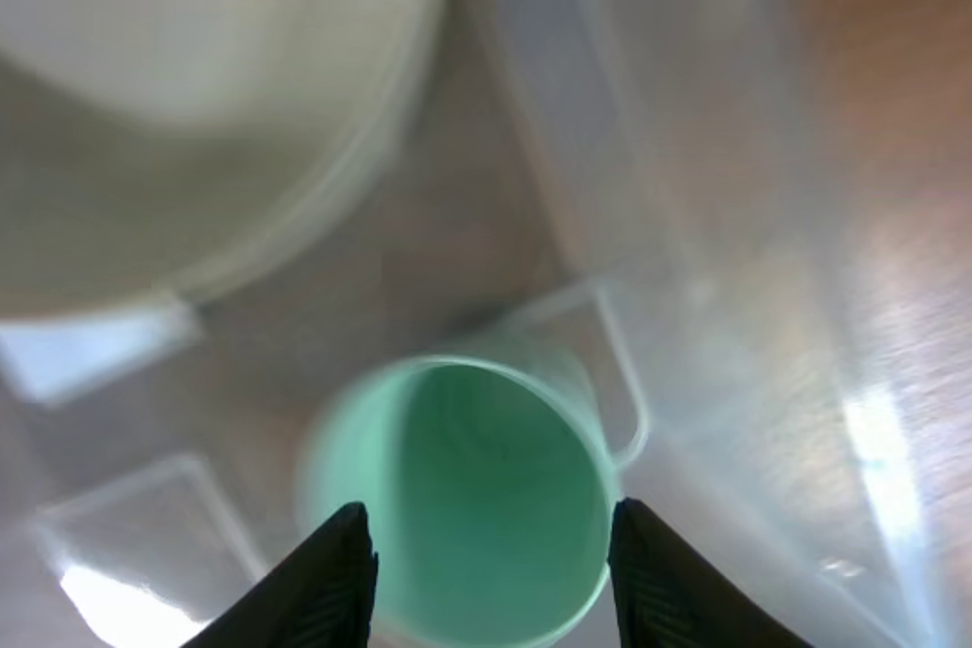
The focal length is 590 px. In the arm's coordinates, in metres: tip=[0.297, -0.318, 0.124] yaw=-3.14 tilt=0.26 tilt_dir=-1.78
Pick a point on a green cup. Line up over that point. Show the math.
Green cup: pixel (458, 441)
Spot straight below the gripper: (476, 346)
Offset right in the picture ≈ -0.007 m
Offset up in the picture ≈ -0.038 m
Picture right, in the arm's axes = (cos(yaw), sin(yaw)) = (cos(-3.14), sin(-3.14)) = (-1.000, -0.002)
Picture up, in the arm's axes = (-sin(yaw), cos(yaw)) = (0.002, -1.000)
Move = offset right × picture right + offset up × picture up = -0.007 × (-1.000, -0.002) + (-0.038) × (0.002, -1.000) = (0.007, 0.038) m
Goal = tip + move = (0.297, -0.318) + (0.007, 0.038) = (0.304, -0.280) m
Distance to move = √(0.007² + 0.038²) = 0.039 m
Already lined up (within 0.02 m)? 0.039 ≥ 0.02, so no
